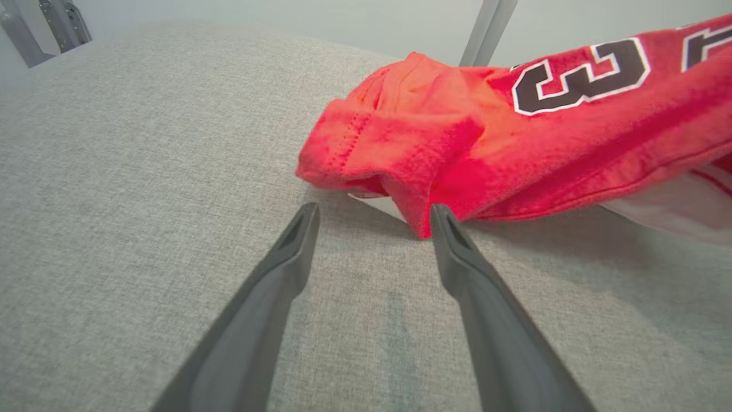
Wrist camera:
The camera is separated from the point at (159, 48) by 10.8 inches.
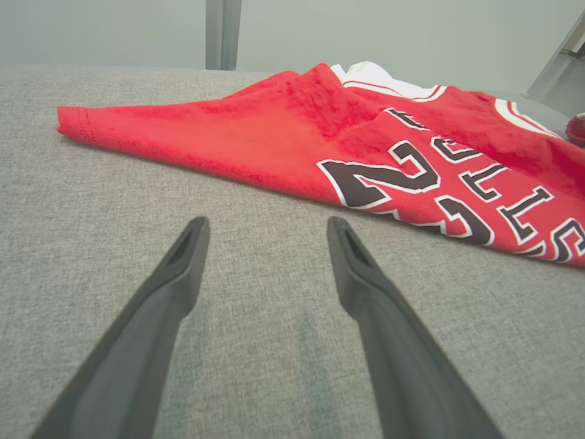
The camera is separated from the point at (530, 398) by 5.7 inches.
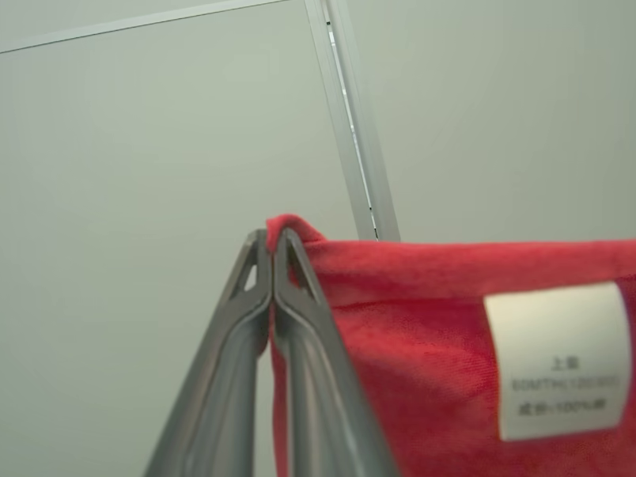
The camera is separated from the point at (453, 115) by 24.6 inches.
